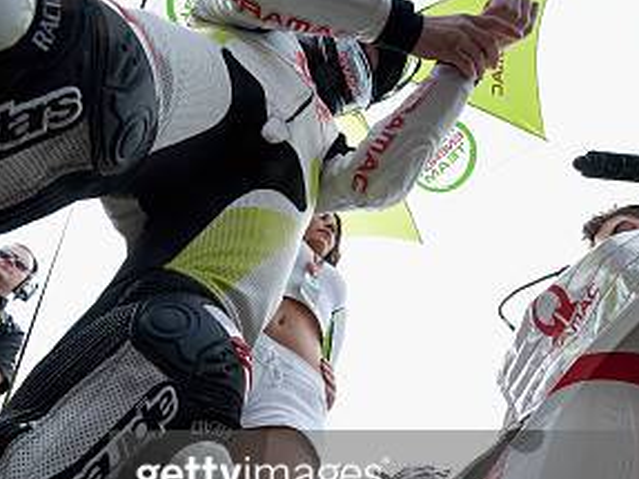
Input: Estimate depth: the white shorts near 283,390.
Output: The depth is 247.5 cm.
